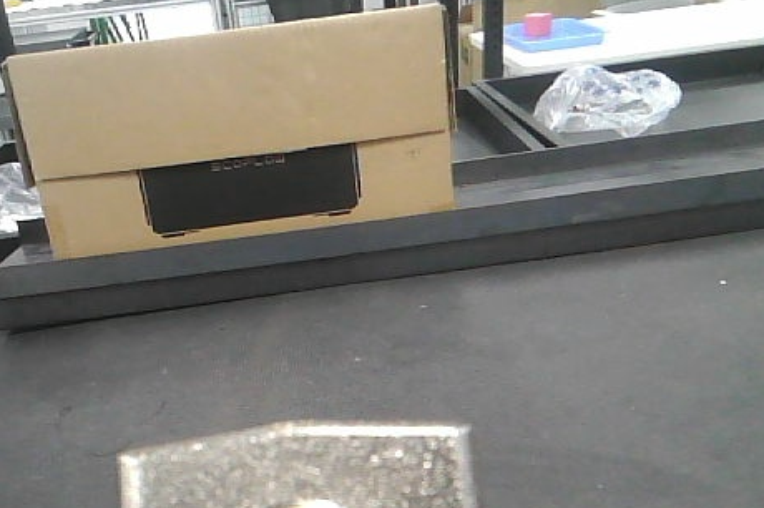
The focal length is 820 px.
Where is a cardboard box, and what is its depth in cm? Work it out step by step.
Location: (306, 123)
Opposite edges: (30, 158), (449, 107)
Span in pixels = sqrt((449 - 30)^2 + (158 - 107)^2) = 422 px
True span: about 45.9 cm
Depth = focal length * true span / span in pixels = 820 * 45.9 / 422 = 89.2 cm
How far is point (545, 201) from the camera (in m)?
0.94
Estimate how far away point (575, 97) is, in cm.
174.3
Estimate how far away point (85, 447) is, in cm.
74.2
